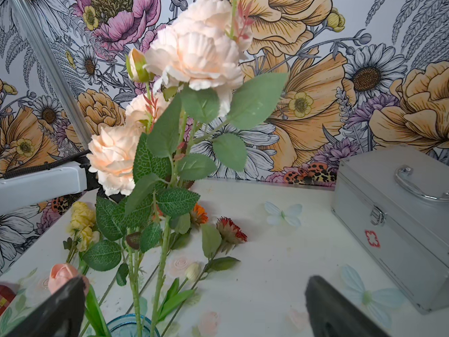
How far is the vase seen at [121, 326] from the fingertips, broken down into sideways, up-down and forward-back? (in m) Format: JSON Use signs: + is right and down and forward.
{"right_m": -0.094, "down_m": 0.215, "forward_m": 0.101}
Could you work out how far sideways the hand must move to line up with the metal case seen at [443, 239]? (in m) Format: JSON Count right as positive.
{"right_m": 0.371}
Checking: how far is the metal case seen at [443, 239] from my camera right now? (in m) Format: JSON
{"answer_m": 0.337}
